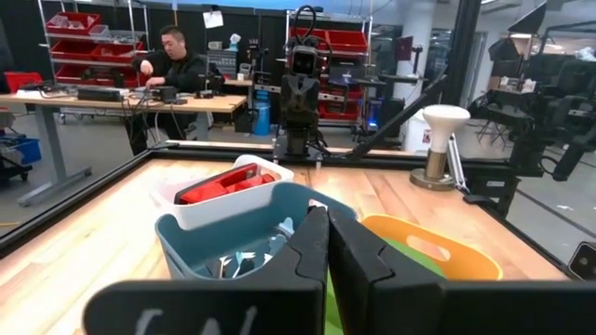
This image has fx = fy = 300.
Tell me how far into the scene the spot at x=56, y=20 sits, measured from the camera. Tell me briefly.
Roughly 4365mm.
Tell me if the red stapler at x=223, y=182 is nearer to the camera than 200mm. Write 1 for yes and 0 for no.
0
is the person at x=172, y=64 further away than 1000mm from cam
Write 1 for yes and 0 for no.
1
